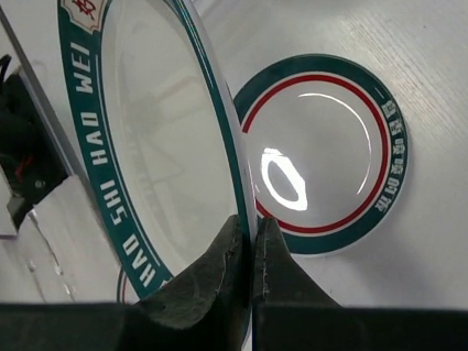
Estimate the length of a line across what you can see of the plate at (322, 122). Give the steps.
Physical size ≈ 18.9 cm
Edge pixels: (308, 56), (347, 245)
Size in pixels = √((347 - 308)² + (245 - 56)²) = 193 px
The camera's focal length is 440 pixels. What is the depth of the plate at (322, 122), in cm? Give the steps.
Depth = focal length · physical size / size in pixels = 440 · 18.9 / 193 = 43.1 cm
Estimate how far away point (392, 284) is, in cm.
39.5
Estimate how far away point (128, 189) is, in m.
0.258
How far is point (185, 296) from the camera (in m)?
0.080
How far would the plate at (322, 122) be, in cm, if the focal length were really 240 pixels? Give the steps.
Depth = focal length · physical size / size in pixels = 240 · 18.9 / 193 = 23.5 cm
